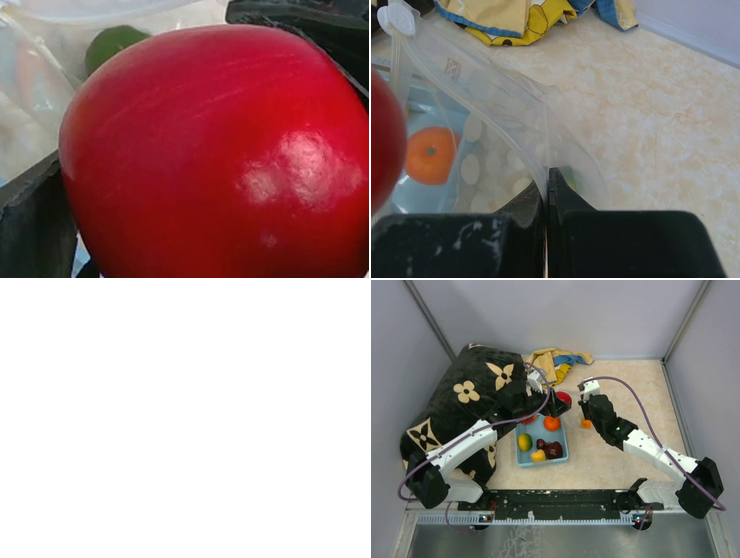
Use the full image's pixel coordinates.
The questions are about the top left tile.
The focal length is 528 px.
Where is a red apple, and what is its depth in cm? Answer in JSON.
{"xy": [233, 161], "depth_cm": 10.0}
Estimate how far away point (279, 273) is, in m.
0.102
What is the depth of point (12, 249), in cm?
9.8
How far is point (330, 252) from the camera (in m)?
0.104
